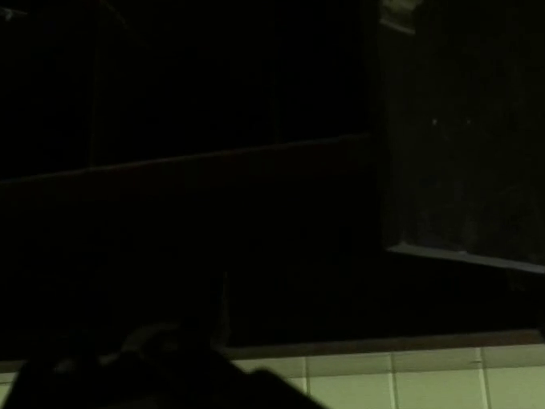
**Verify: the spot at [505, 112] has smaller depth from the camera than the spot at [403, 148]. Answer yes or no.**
no

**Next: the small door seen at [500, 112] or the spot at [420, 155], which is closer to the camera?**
the spot at [420, 155]

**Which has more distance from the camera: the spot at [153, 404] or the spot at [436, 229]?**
the spot at [436, 229]

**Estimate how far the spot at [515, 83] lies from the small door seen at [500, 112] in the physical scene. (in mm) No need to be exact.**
about 23 mm

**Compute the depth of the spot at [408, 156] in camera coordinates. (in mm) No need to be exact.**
about 208 mm

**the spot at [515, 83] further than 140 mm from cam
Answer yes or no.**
yes

